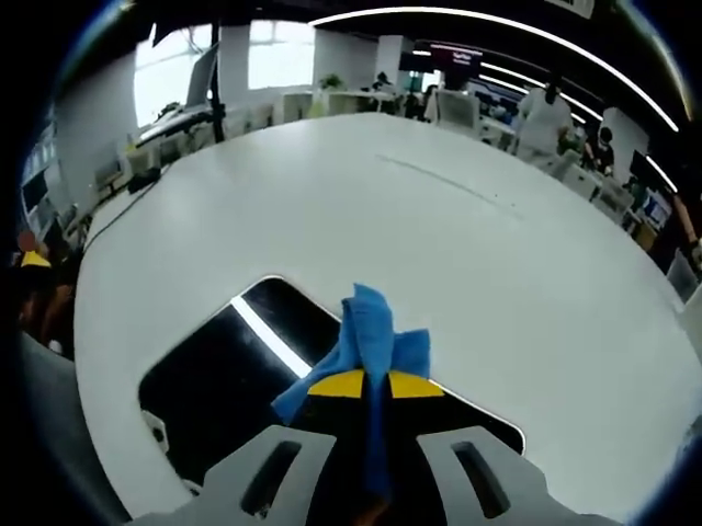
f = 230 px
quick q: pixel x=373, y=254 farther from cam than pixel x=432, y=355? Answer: yes
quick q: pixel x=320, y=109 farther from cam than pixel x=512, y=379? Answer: yes
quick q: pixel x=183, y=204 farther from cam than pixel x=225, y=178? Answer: no
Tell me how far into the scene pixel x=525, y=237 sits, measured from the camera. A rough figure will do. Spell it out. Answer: two hundred seventy-two millimetres
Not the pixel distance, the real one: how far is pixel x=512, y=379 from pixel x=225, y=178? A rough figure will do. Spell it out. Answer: four hundred fifty-six millimetres
